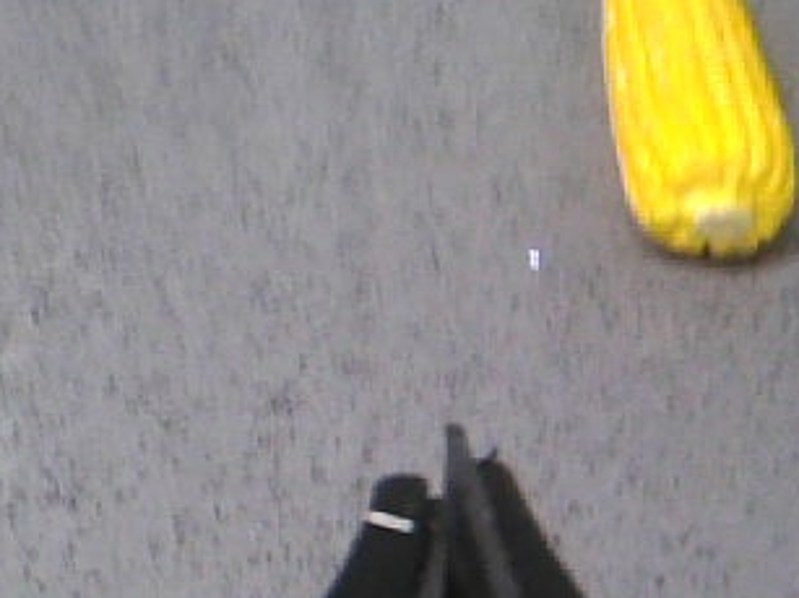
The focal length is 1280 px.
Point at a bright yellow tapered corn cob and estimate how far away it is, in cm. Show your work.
Position in the image: (696, 87)
Opposite edges: (606, 92), (767, 60)
Size in the image = √((767 − 606)² + (92 − 60)²) = 164 px
Actual size ≈ 5.1 cm
Depth = focal length × actual size / size in the image = 1280 × 5.1 / 164 = 39.8 cm
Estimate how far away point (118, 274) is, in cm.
39.7
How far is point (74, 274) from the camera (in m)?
0.397
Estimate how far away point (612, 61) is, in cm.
42.5
